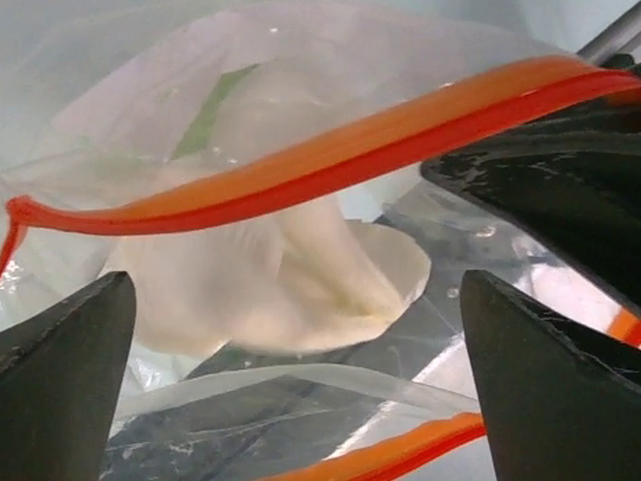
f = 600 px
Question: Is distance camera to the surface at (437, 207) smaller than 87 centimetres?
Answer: Yes

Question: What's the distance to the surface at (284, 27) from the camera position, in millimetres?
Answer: Estimated at 349 millimetres.

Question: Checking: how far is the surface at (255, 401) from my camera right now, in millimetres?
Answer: Somewhere near 424 millimetres.

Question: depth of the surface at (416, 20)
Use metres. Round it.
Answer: I'd estimate 0.39 metres.

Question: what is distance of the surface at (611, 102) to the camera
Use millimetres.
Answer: Its depth is about 116 millimetres.

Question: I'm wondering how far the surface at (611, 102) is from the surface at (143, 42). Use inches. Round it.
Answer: Roughly 11 inches.

